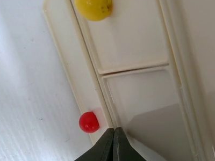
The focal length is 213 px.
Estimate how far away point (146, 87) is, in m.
0.097
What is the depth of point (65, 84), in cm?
21.4
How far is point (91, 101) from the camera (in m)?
0.176
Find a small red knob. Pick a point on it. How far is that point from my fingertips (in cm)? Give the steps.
Where the fingertips would meet: at (115, 132), depth ≈ 14.9 cm
Small red knob: at (89, 122), depth ≈ 18.2 cm
Ahead = object depth - fingertip depth = 18.2 - 14.9 = 3.3 cm
Right of the fingertips ≈ -2.3 cm
Down from the fingertips ≈ -0.5 cm
Distance = √(ahead² + right² + down²) = √(3.3² + (-2.3)² + (-0.5)²) = 4.1 cm
